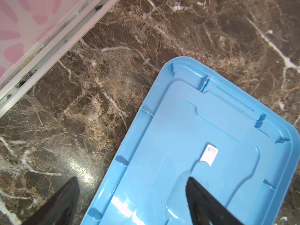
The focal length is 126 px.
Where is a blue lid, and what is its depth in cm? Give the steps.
Position in the image: (209, 116)
Edge pixels: (125, 136), (277, 214)
Span in pixels = sqrt((277 - 125)**2 + (214 - 136)**2) = 171 px
Real span ~ 25.4 cm
Distance from the camera = focal length * real span / span in pixels = 126 * 25.4 / 171 = 18.7 cm
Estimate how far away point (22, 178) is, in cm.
16.9
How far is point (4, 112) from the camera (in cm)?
16.8
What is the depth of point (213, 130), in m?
0.19
